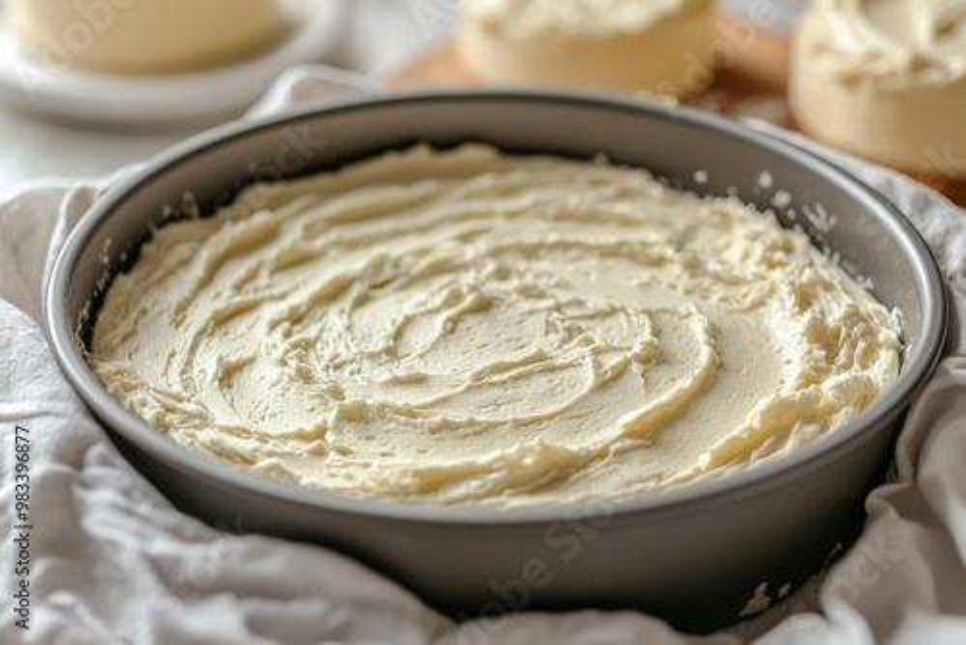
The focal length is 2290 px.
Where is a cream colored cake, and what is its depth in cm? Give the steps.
Position in the image: (489, 331)
Opposite edges: (95, 331), (895, 342)
Size in the image = √((895 - 95)² + (342 - 331)²) = 800 px
True size ≈ 22.3 cm
Depth = focal length · true size / size in the image = 2290 · 22.3 / 800 = 63.8 cm
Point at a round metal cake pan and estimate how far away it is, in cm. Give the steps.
Position in the image: (588, 539)
Opposite edges: (55, 284), (897, 431)
Size in the image = √((897 - 55)² + (431 - 284)²) = 855 px
True size ≈ 21.4 cm
Depth = focal length · true size / size in the image = 2290 · 21.4 / 855 = 57.3 cm
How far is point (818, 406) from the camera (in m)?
0.595
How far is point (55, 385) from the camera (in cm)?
58.6
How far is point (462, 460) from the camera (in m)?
0.575
